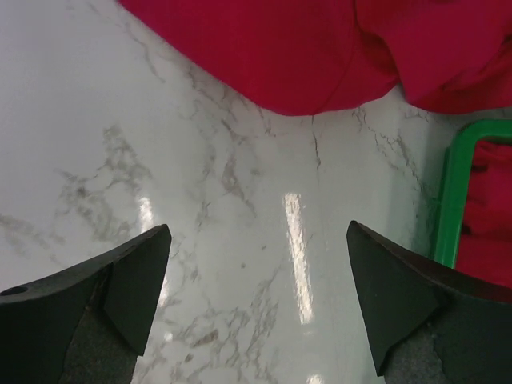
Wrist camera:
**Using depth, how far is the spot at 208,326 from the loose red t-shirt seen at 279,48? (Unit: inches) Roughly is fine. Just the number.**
9

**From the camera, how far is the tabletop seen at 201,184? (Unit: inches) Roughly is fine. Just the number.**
10

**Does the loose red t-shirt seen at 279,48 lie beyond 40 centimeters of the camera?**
Nope

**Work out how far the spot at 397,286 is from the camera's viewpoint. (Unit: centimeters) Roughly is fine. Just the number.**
10

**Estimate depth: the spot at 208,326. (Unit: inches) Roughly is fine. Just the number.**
10

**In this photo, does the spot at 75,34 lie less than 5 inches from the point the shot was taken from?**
Nope

